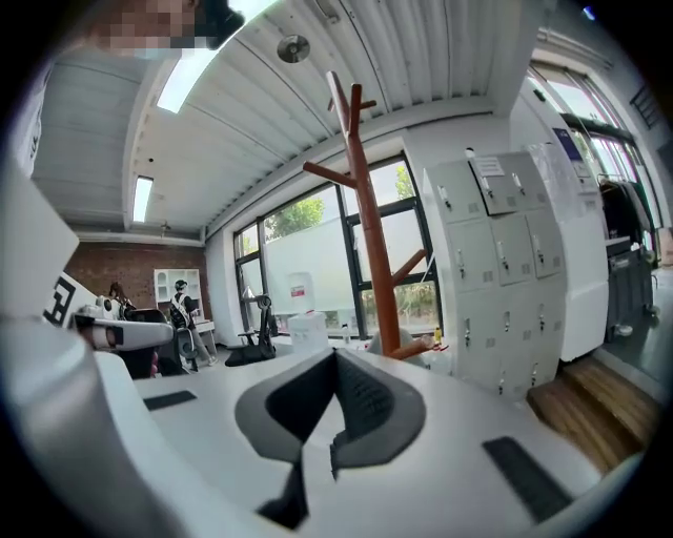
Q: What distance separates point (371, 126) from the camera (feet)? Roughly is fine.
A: It's 5 ft away.
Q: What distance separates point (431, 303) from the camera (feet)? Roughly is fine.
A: It's 5 ft away.
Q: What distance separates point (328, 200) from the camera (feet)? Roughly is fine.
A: It's 7 ft away.
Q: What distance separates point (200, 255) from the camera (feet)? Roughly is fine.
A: It's 10 ft away.
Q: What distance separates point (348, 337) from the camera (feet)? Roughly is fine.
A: It's 6 ft away.
